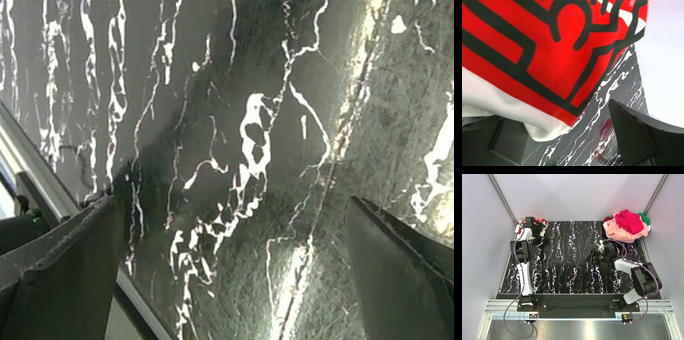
- Would point <195, 300> be farther from the viewpoint than point <55, 158>? Return a boolean.
- false
- Would point <89, 72> be farther from the viewpoint than point <381, 294>? Return a boolean.
- true
- Would point <164, 68> be farther from the viewpoint than point <3, 266>? Return a boolean.
- true
- how about point <188, 321>, is it farther than 20 cm from the camera
Return a boolean.
- true
